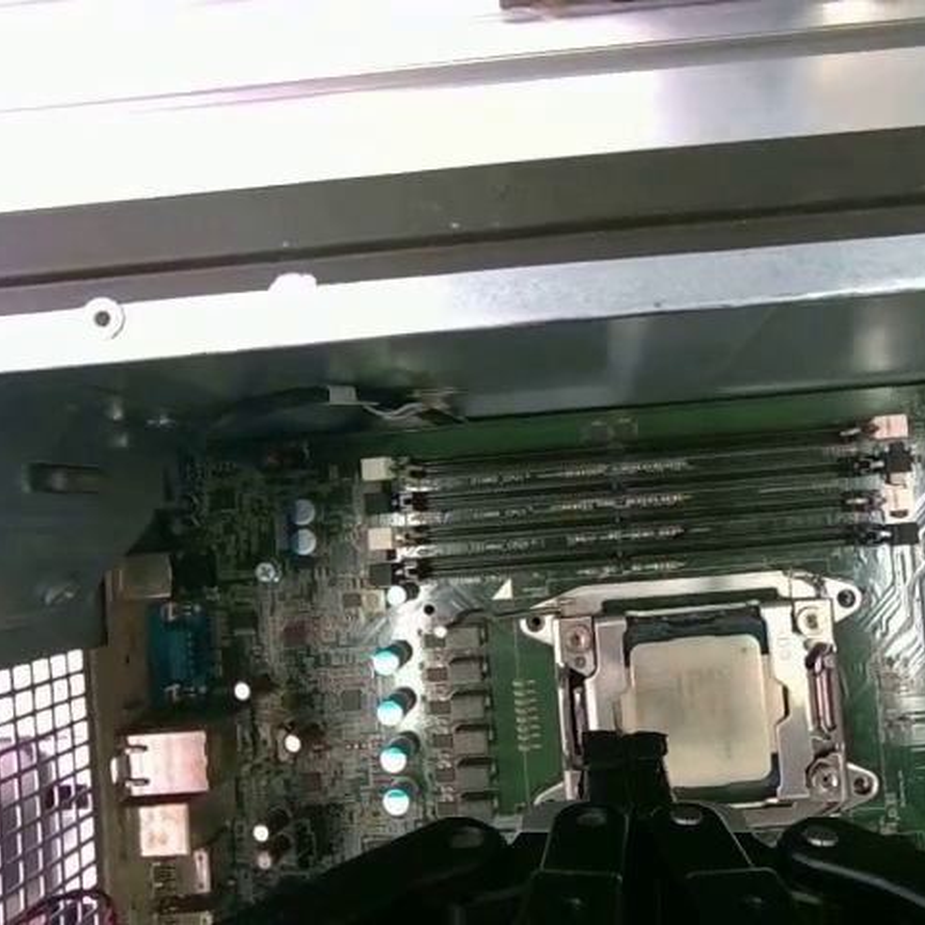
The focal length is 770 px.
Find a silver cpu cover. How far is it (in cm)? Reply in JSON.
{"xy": [719, 663], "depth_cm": 22.2}
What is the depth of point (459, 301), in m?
0.087
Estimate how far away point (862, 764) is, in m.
0.228
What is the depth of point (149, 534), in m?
0.217
